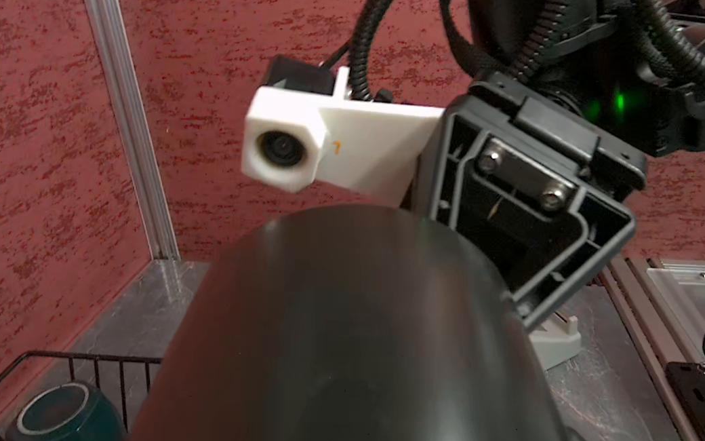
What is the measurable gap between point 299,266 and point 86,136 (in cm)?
69.9

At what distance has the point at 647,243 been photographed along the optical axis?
0.693 m

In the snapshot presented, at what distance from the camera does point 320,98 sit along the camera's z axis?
0.606 ft

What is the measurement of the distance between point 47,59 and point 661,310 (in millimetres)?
855

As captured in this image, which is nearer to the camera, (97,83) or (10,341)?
(10,341)

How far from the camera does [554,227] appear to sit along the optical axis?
0.461 feet

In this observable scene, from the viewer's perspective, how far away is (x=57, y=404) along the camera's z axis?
0.343 meters

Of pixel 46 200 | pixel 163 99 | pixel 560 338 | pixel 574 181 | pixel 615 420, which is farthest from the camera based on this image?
pixel 163 99

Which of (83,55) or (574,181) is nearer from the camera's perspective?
(574,181)

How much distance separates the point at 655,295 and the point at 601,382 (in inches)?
7.54

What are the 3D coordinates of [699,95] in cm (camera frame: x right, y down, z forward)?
(15.0, -5.1, 19.9)

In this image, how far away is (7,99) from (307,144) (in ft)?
1.757

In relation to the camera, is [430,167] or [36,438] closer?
[430,167]

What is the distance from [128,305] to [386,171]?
2.012 ft

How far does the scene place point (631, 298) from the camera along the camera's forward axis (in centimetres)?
62.7

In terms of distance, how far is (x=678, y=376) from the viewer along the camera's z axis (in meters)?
0.501

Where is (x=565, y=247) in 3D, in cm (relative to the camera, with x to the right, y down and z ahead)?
(6.2, 0.7, 13.5)

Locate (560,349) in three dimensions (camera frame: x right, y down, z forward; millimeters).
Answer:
(235, 135, 531)

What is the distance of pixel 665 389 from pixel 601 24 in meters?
0.448

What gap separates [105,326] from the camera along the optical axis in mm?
643

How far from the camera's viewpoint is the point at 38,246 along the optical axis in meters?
0.581

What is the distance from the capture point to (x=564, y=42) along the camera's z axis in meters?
0.193

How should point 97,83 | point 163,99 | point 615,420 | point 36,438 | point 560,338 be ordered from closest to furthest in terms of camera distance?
point 36,438
point 615,420
point 560,338
point 97,83
point 163,99
